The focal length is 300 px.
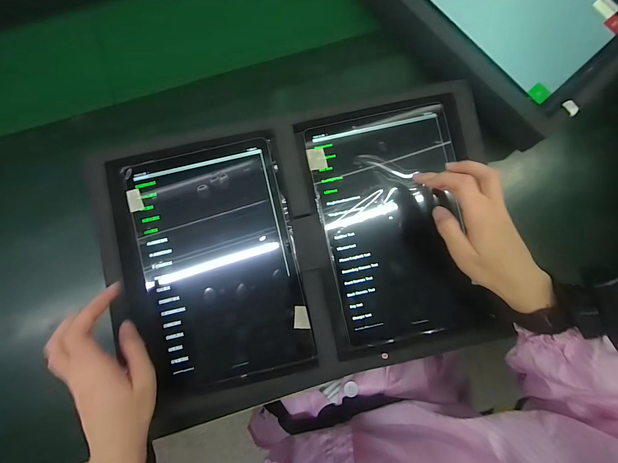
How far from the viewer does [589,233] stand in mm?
401

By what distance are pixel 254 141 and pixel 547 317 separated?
1.101 ft

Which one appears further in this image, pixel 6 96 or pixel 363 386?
pixel 6 96

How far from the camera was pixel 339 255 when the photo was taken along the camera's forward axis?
0.342m

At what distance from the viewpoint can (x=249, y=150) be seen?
1.134ft

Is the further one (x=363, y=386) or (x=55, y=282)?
(x=55, y=282)

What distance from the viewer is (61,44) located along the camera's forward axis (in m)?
0.686

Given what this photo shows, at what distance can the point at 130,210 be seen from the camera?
1.103 feet

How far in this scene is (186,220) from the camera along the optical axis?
0.342 meters

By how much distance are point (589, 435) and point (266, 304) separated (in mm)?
291

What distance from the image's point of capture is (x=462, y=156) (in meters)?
0.341

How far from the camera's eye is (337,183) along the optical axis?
0.346 metres

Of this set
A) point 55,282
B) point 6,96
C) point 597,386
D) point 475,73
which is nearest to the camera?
point 597,386

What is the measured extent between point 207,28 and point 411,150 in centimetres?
36.7

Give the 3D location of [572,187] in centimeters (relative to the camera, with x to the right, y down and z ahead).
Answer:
(35.0, -5.8, 39.7)

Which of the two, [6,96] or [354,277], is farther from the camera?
[6,96]

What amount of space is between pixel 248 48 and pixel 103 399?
51.0 cm

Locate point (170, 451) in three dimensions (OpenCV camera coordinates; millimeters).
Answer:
(-453, 720, 977)

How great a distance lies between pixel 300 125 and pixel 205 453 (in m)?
1.176

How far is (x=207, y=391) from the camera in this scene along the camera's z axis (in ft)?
1.096

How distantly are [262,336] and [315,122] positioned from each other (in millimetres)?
249

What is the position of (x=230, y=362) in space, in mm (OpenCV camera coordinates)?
(-87, 146, 331)

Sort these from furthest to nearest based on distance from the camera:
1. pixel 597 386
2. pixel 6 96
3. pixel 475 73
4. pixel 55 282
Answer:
1. pixel 55 282
2. pixel 6 96
3. pixel 475 73
4. pixel 597 386
